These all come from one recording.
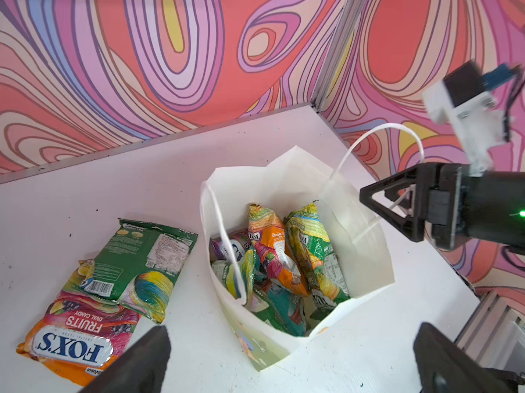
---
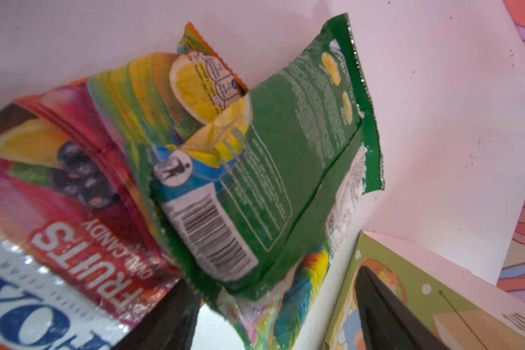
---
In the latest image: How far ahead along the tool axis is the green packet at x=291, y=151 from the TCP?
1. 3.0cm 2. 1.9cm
2. 1.9cm
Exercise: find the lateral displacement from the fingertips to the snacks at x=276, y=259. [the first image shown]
left: 1.2cm
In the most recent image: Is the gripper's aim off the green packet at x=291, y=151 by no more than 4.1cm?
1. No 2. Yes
1. No
